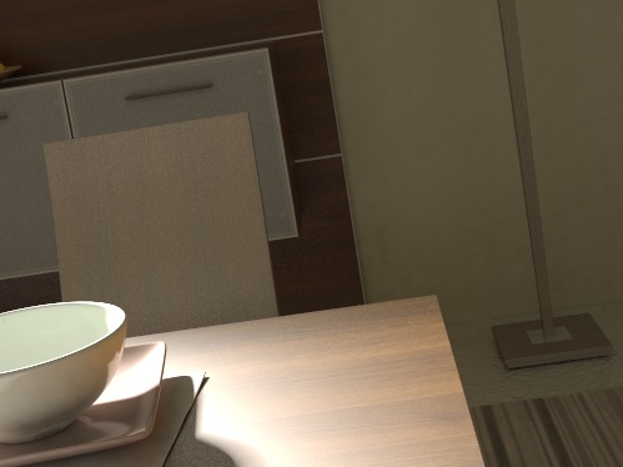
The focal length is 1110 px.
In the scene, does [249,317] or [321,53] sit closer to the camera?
[249,317]

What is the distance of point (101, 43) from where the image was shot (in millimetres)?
3527

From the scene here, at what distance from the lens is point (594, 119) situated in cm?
358

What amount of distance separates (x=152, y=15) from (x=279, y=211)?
30.8 inches

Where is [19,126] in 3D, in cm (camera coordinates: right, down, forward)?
(-86, -32, 325)

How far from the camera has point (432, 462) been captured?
1000 millimetres

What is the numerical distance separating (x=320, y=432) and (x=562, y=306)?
2759 millimetres

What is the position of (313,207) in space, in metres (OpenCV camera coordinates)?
(0.01, -0.08, 3.64)

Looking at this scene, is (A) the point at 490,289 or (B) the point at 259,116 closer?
(B) the point at 259,116

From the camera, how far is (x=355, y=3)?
11.5ft

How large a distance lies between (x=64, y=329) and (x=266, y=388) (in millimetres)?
246

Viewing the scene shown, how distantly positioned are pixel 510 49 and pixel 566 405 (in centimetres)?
102

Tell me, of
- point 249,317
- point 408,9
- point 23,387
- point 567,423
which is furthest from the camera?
point 408,9

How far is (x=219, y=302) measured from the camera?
1848 millimetres

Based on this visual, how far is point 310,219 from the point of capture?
12.0ft

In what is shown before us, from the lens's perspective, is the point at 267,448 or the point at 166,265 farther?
the point at 166,265

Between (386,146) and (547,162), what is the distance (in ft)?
1.73

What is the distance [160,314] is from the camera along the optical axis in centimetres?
185

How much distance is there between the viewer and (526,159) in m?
3.29

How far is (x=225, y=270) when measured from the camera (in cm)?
185

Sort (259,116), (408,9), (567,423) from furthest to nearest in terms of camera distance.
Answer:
(408,9) → (259,116) → (567,423)

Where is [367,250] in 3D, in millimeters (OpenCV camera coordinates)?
(187, 55, 3706)

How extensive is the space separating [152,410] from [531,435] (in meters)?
1.90
